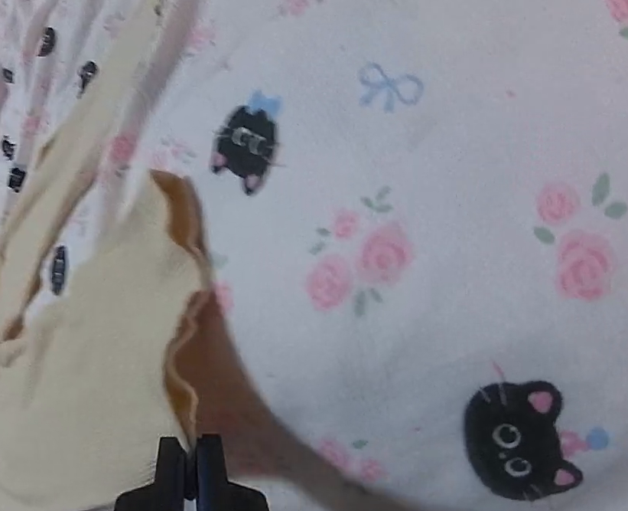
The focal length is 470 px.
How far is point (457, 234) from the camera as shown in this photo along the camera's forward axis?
3.76 inches

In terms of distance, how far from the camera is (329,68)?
125 millimetres

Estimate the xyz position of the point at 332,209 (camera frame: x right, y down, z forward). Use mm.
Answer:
(5, -11, 118)

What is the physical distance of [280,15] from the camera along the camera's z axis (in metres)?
0.145

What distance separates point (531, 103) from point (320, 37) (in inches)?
2.62

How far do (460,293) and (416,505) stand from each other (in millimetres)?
56

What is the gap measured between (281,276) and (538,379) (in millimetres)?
71

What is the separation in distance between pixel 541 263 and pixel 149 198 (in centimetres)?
12.8

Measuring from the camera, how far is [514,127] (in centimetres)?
8.9

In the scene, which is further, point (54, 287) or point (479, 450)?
point (54, 287)

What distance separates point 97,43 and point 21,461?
1.040 ft

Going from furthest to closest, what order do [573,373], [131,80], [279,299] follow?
[131,80], [279,299], [573,373]

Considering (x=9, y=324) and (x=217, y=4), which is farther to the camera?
(x=9, y=324)

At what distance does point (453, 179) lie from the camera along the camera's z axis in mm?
97

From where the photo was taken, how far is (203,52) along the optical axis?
0.187 m

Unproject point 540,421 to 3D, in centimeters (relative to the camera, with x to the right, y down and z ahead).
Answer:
(4.6, 2.9, 8.1)

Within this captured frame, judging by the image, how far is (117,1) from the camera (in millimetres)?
301

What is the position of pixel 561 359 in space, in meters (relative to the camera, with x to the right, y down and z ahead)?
(0.047, 0.017, 0.078)

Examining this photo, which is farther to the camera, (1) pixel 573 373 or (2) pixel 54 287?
(2) pixel 54 287

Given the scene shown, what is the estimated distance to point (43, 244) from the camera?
11.21 inches

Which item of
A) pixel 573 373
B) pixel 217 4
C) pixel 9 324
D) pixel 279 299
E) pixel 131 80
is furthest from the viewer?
pixel 9 324

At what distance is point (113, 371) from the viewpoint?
0.181 metres
